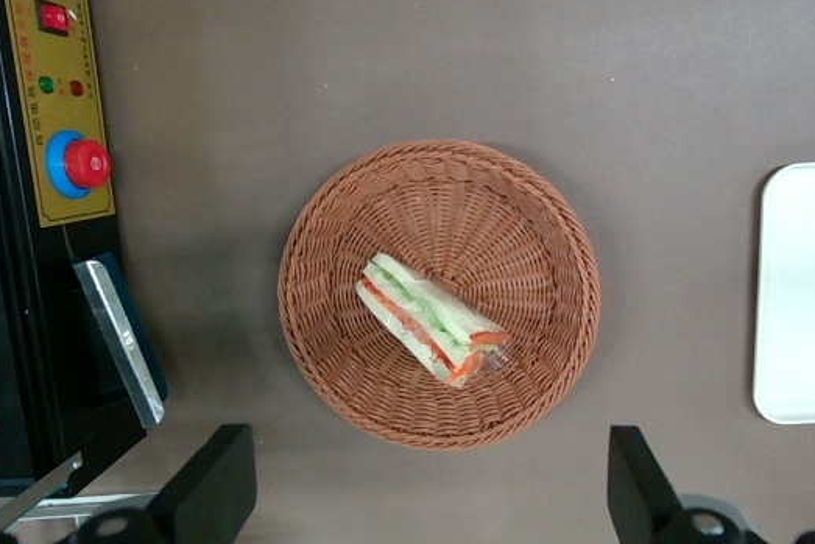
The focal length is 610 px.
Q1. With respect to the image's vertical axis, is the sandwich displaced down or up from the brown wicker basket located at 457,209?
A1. down

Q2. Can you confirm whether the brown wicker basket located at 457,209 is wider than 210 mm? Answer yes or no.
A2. yes

